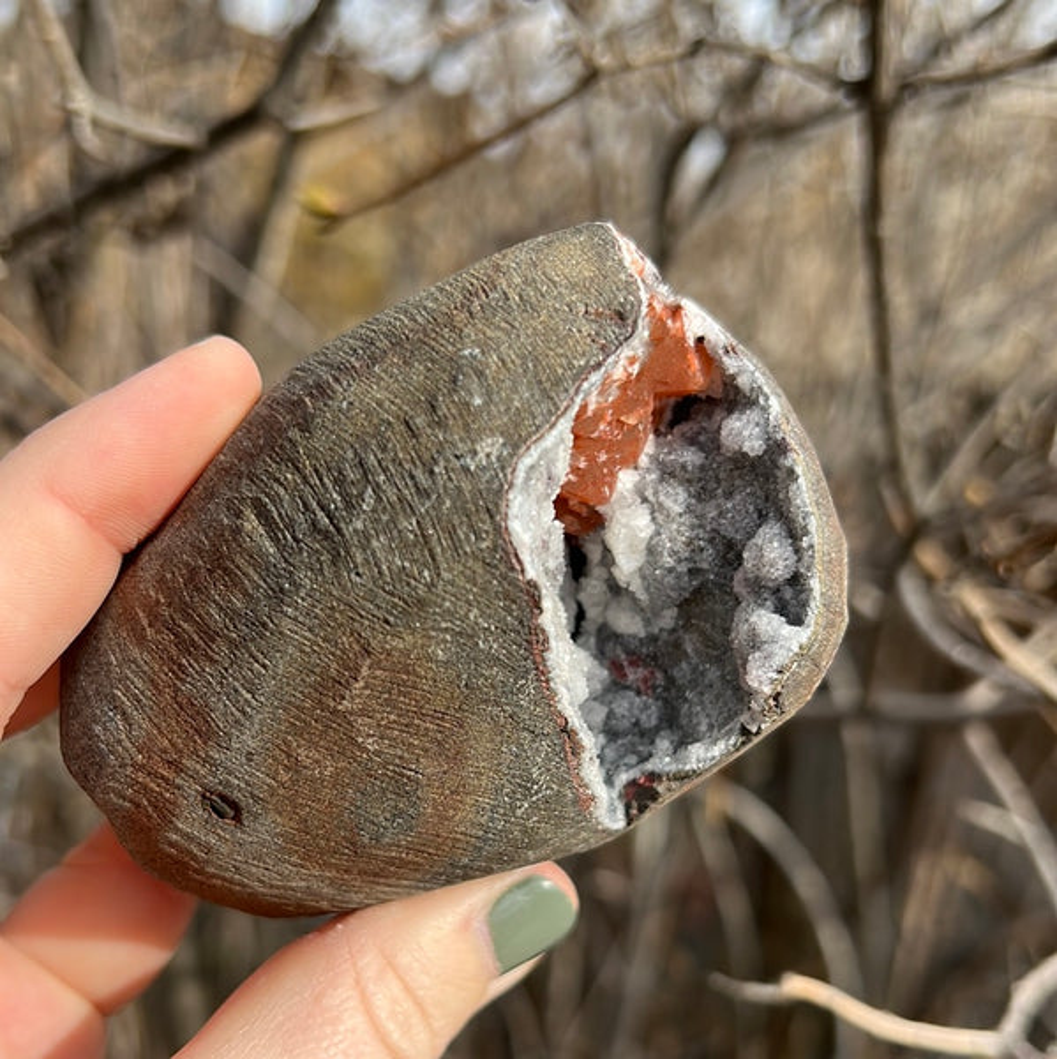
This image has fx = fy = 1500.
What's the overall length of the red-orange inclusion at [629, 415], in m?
0.024 meters
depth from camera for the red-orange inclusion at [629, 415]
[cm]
14.9 centimeters
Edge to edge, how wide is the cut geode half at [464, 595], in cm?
5.5 centimeters
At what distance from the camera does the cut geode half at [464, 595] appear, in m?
0.140 meters
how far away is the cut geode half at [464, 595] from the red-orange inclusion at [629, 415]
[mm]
25 millimeters
